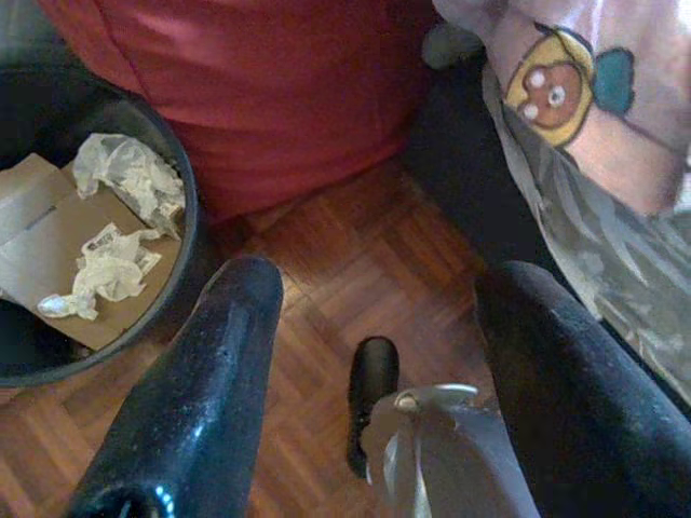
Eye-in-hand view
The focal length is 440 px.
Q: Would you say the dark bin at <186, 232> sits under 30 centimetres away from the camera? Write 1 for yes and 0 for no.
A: 0
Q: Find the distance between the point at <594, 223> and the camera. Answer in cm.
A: 42.7 centimetres
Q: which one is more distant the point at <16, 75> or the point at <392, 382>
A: The point at <392, 382>
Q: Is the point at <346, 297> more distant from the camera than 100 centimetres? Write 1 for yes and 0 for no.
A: 0
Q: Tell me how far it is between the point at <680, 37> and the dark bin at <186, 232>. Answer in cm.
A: 41.3 centimetres
